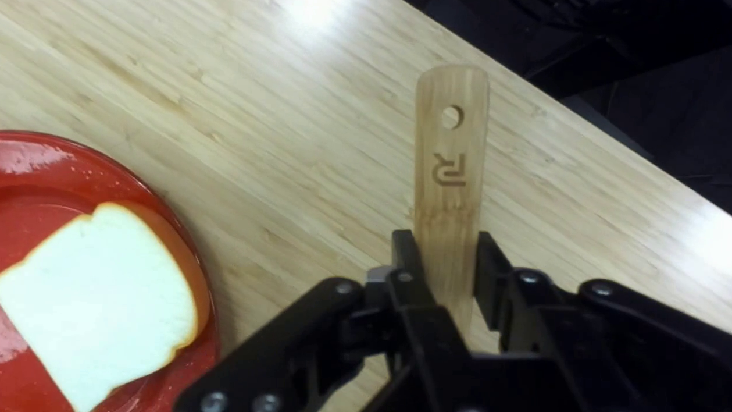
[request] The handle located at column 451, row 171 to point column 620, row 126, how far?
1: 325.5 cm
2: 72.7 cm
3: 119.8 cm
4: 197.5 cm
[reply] 3
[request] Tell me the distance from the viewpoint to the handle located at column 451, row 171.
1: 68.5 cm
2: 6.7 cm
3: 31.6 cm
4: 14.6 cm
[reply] 4
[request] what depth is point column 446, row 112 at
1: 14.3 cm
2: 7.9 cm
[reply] 1
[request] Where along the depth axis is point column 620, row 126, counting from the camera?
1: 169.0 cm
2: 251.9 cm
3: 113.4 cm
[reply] 3
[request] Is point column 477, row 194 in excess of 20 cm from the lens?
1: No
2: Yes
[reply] 1
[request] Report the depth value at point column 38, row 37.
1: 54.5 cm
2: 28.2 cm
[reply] 2
